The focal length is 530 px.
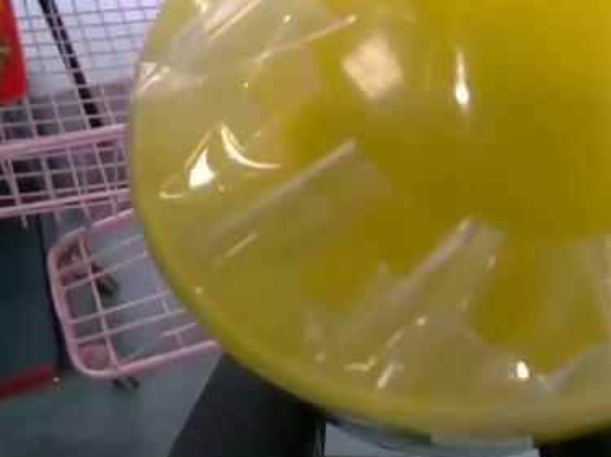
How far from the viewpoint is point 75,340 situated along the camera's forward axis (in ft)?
3.173

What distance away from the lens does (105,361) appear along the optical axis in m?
0.973

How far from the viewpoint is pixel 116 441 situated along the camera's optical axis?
1002mm

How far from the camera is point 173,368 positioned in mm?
1062

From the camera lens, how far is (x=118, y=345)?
1036 mm

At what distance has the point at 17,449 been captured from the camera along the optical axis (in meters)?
0.984

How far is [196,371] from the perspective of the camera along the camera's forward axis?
106.2 cm

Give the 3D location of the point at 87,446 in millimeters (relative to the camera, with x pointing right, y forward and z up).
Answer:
(-378, 995, -384)

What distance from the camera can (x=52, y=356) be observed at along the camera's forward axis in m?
0.963

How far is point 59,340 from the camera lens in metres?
0.979

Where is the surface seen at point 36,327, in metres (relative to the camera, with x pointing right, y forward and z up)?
(-0.453, 0.978, -0.170)
